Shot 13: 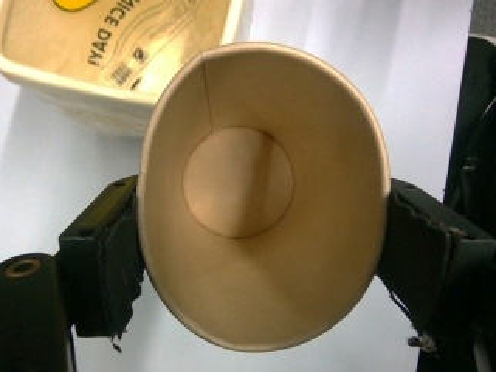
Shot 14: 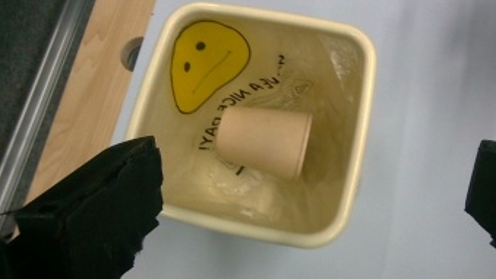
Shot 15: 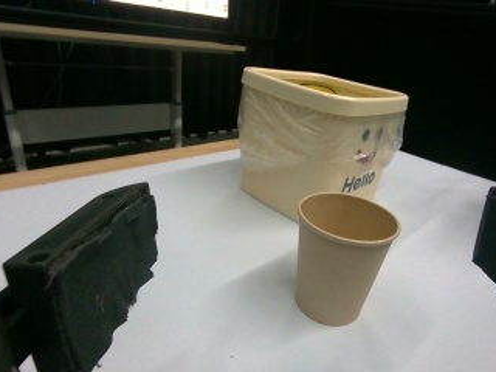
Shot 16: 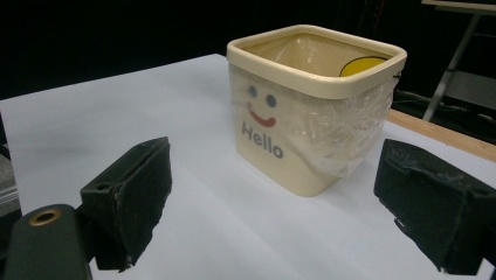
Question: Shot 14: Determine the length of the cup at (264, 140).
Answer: The overall length of the cup at (264, 140) works out to 8.4 centimeters.

